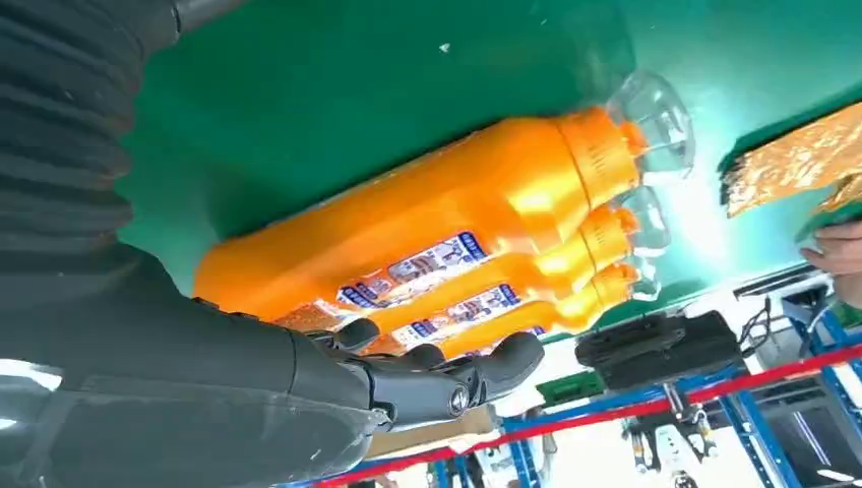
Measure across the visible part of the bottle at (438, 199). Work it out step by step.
Actual span ≈ 7.2 cm
Edge pixels: (420, 157), (469, 269)
Apparent span = sqrt((469 - 420)^2 + (269 - 157)^2) = 122 px
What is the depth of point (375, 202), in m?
0.236
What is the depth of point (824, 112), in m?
0.311
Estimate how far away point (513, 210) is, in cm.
22.2
